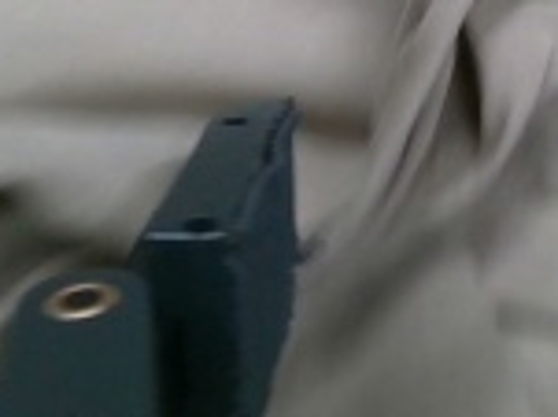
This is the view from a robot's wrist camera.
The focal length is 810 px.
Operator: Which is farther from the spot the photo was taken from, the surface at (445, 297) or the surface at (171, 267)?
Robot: The surface at (445, 297)
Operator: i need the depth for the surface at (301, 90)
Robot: About 0.152 m
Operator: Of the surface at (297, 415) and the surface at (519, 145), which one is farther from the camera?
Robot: The surface at (519, 145)
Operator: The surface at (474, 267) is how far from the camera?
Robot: About 0.134 m
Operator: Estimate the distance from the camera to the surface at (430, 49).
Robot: About 0.154 m
